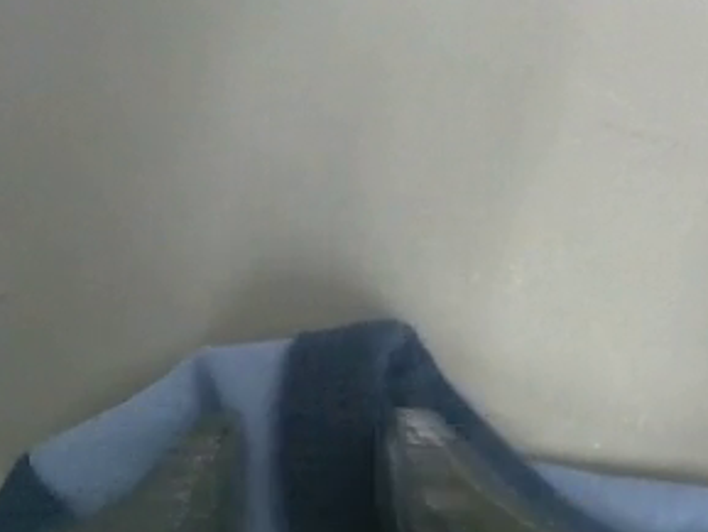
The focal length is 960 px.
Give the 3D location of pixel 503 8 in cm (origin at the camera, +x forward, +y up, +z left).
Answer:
(17.4, 4.6, -2.6)

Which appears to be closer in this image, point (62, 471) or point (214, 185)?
point (62, 471)

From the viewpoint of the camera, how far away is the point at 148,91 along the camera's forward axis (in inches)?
6.25

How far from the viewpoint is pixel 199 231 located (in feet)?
0.536

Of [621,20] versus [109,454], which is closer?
[109,454]

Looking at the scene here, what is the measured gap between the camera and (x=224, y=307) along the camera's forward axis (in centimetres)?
16.6

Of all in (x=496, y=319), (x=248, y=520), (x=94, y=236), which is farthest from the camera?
(x=496, y=319)

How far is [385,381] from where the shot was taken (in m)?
0.145

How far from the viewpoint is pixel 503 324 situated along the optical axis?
180 millimetres

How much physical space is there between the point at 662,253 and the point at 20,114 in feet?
0.395

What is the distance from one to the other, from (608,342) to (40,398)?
10.6cm

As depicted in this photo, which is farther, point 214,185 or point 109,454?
point 214,185

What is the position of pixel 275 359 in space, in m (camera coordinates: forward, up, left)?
(0.145, -0.014, 0.012)

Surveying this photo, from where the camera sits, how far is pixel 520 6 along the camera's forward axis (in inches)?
6.89

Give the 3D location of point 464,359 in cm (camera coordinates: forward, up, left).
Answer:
(17.9, -1.7, -2.0)

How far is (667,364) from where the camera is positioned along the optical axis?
0.624ft

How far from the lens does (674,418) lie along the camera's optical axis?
192mm

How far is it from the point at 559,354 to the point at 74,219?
0.093m

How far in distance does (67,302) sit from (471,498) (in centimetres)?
8.4

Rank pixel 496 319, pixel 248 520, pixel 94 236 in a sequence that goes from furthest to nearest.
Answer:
pixel 496 319
pixel 94 236
pixel 248 520

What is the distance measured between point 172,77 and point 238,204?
24mm

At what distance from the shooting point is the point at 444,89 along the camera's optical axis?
0.173 m

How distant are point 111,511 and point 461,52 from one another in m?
0.107
